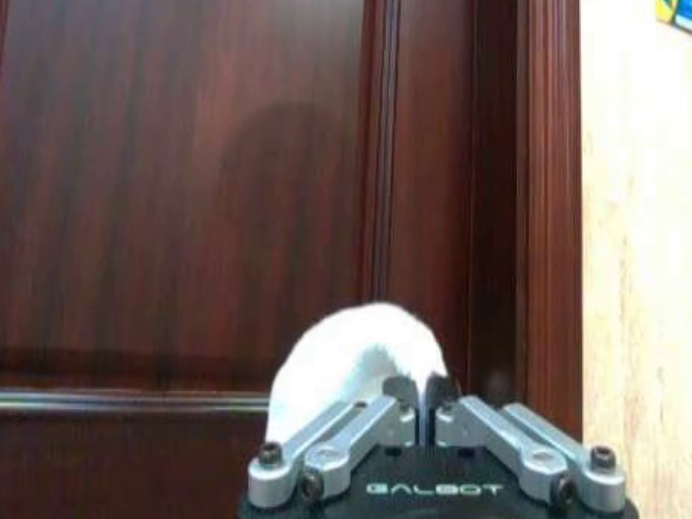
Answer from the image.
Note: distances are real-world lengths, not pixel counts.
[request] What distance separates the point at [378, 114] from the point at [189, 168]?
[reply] 22.5cm
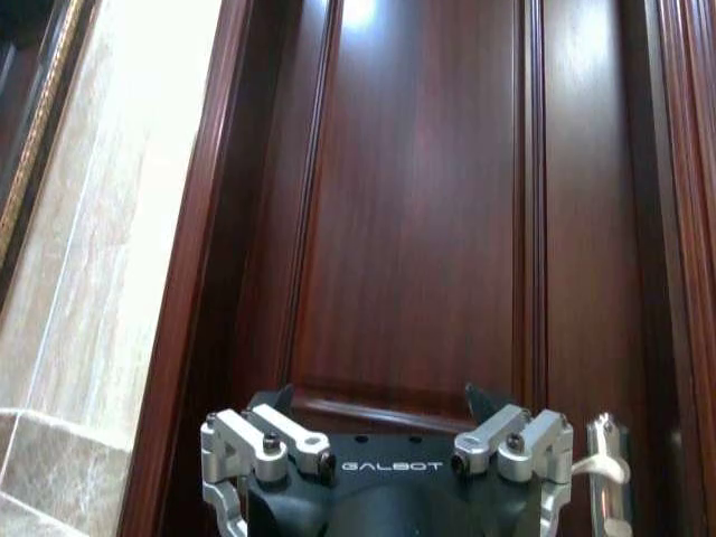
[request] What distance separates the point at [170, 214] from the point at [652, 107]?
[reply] 82.0cm
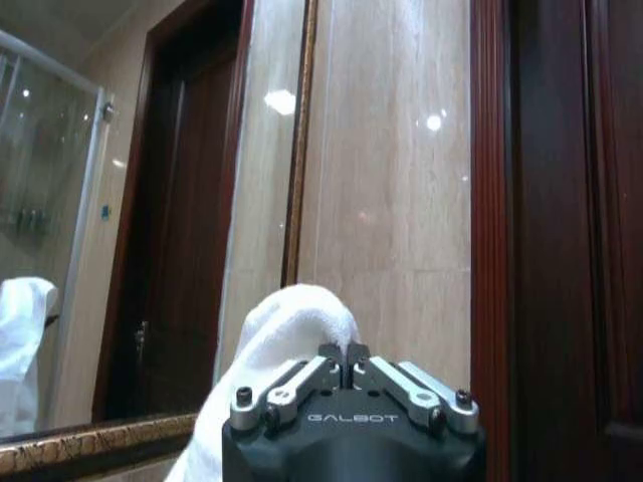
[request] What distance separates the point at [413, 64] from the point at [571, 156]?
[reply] 37.0cm
